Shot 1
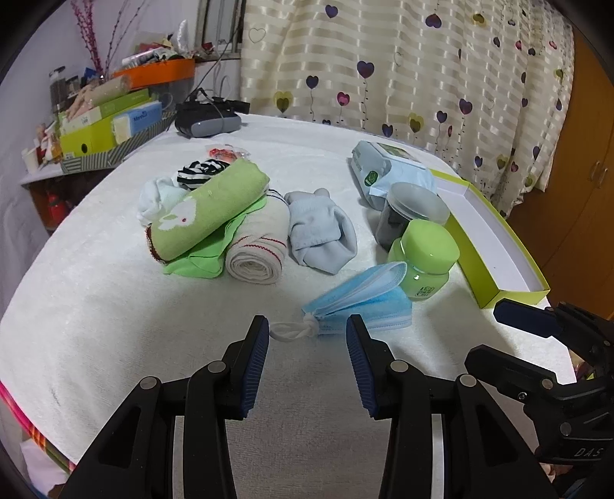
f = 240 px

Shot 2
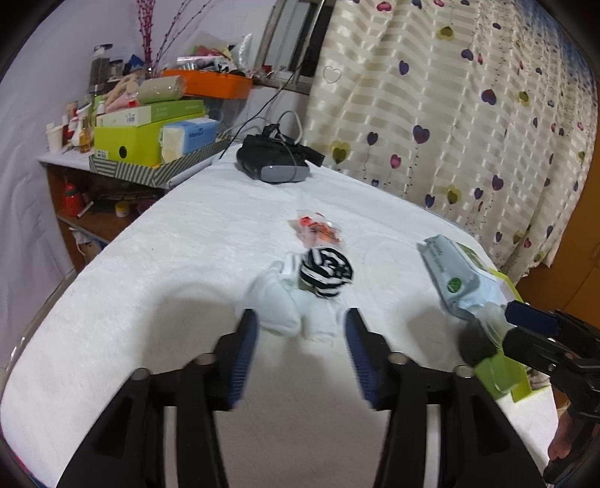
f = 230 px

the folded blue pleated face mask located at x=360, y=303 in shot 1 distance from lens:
15.8cm
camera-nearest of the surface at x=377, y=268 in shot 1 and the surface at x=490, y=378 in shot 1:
the surface at x=490, y=378 in shot 1
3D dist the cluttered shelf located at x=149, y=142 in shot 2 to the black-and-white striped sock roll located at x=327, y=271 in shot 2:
41.3cm
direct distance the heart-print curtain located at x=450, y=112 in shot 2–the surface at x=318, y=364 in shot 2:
79.0cm
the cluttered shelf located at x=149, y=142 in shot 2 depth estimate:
33.7cm
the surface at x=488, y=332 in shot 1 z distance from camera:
18.2cm
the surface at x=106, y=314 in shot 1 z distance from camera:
14.1cm
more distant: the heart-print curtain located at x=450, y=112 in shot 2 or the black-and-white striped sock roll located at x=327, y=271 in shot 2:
the heart-print curtain
